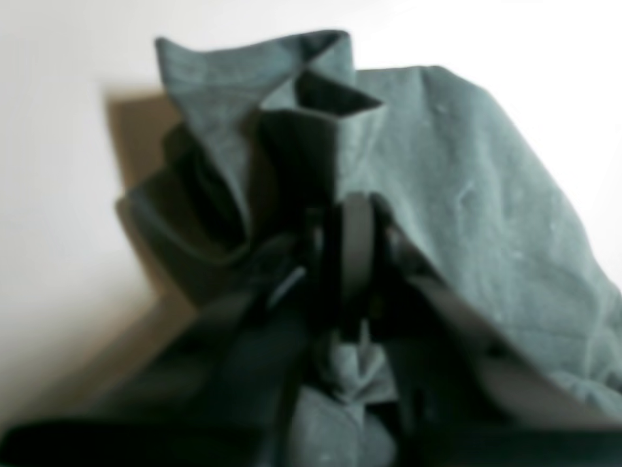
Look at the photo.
(1) what is distance of the spot at (545, 108) to the camera
[cm]
Solution: 21.3 centimeters
(2) Along the viewing direction, how far away is the spot at (55, 22)? [cm]
Solution: 15.4 centimeters
(3) how far away is the spot at (184, 173) from the camera in this shot
[cm]
Solution: 14.9 centimeters
(4) distance camera the spot at (220, 41)
[cm]
Solution: 16.9 centimeters
(5) So how far away from us is the spot at (555, 80) in this picture? [cm]
Solution: 21.8 centimeters
(6) How much distance separates the camera from the spot at (594, 44)? [cm]
Solution: 23.0 centimeters
